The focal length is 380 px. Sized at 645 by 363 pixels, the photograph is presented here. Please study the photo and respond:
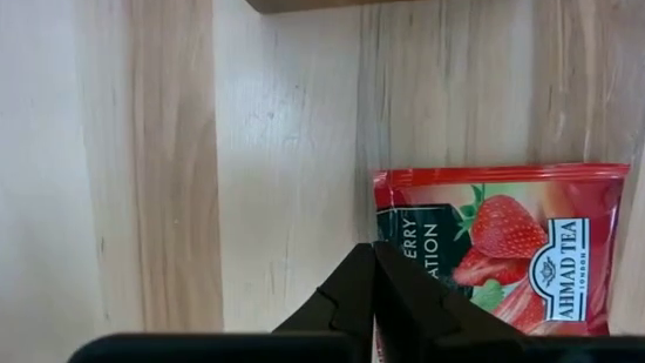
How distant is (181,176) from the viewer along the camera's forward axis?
0.12m

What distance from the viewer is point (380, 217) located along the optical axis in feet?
0.38

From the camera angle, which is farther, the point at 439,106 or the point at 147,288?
the point at 147,288

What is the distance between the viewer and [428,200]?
0.364 ft

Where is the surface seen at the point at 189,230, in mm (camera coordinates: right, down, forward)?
(-44, 16, 128)

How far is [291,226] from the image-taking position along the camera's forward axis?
0.12m

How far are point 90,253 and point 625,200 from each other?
0.18 meters

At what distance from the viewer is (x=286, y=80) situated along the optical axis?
11.6 cm

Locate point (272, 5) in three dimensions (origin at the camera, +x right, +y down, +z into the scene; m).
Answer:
(-0.013, -0.047, 0.104)

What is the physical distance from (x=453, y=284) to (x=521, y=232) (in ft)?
0.08

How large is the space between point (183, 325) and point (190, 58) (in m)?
0.09

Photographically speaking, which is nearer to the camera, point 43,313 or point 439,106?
point 439,106

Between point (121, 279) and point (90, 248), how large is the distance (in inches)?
0.57

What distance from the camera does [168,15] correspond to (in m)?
0.12

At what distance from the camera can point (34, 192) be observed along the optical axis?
0.13 meters

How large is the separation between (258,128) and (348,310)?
7.1 centimetres

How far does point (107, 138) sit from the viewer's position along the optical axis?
12.5 cm

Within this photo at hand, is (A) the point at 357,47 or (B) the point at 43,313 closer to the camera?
(A) the point at 357,47

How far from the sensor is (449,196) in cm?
11.0

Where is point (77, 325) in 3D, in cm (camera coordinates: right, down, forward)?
(-8.8, 5.2, 13.9)
